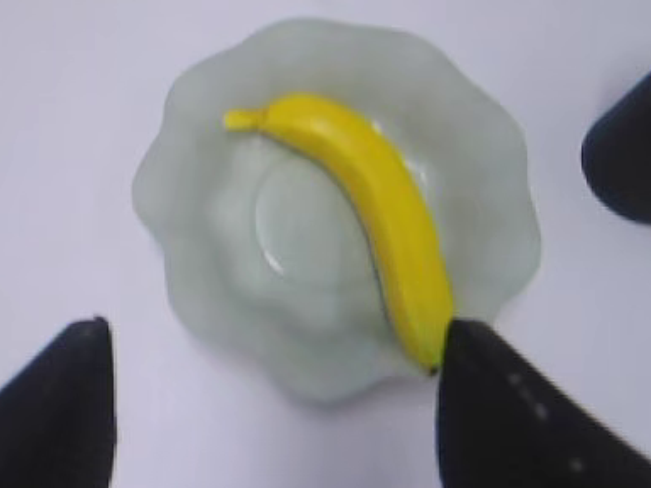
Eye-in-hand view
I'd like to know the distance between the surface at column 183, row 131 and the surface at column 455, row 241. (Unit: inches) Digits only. 6.5
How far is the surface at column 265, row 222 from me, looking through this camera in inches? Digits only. 19.4
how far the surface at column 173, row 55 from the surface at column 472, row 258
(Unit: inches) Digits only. 8.7
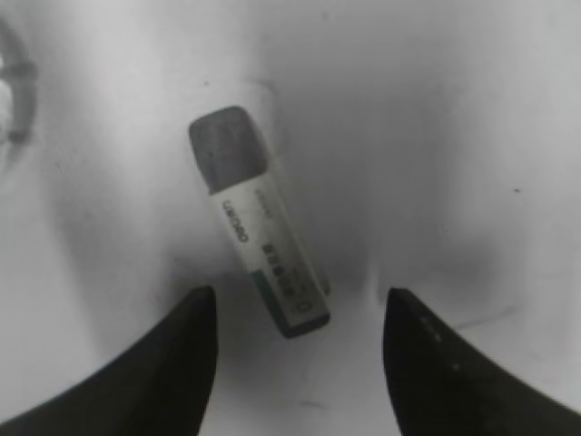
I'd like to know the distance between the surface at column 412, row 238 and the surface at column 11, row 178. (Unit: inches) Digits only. 4.3
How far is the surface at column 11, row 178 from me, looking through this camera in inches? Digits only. 4.6
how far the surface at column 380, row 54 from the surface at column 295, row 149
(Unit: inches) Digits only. 1.2
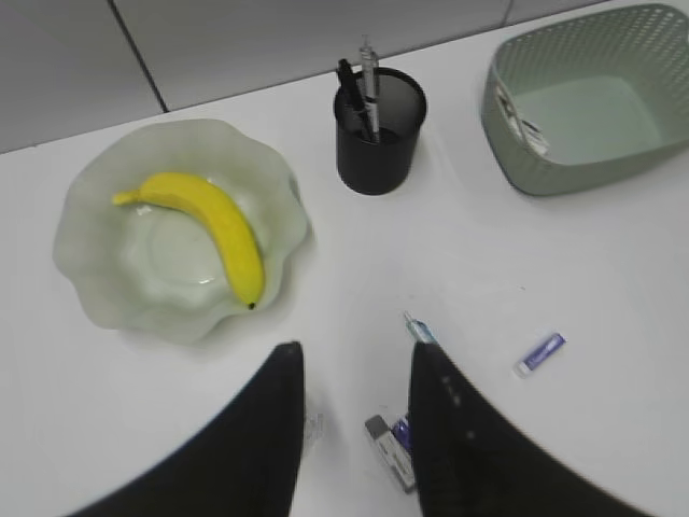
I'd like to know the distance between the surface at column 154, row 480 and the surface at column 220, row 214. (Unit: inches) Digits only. 17.1
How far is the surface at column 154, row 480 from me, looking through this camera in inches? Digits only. 2.7
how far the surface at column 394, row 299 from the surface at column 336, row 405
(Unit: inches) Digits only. 4.3
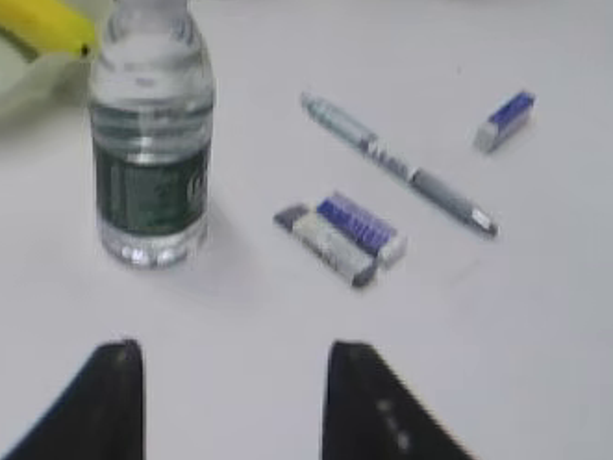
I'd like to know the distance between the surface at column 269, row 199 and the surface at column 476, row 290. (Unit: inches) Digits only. 4.8
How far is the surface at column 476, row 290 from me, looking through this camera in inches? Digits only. 19.3
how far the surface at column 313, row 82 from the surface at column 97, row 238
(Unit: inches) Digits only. 7.5
